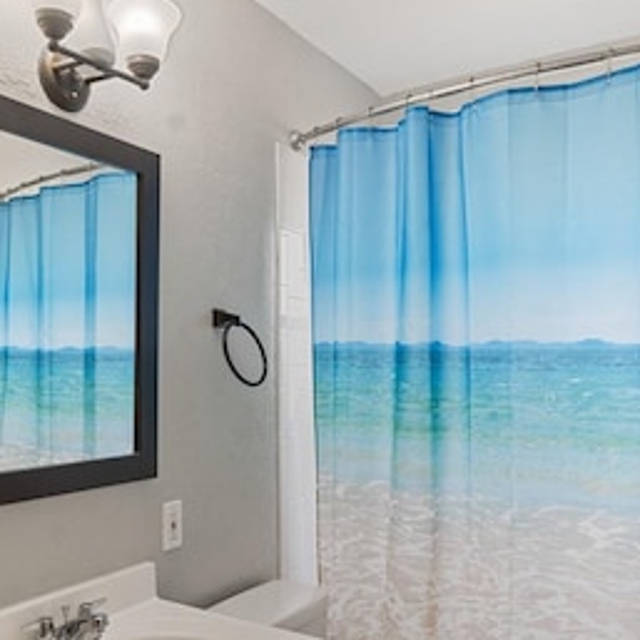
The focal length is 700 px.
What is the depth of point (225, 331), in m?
1.810
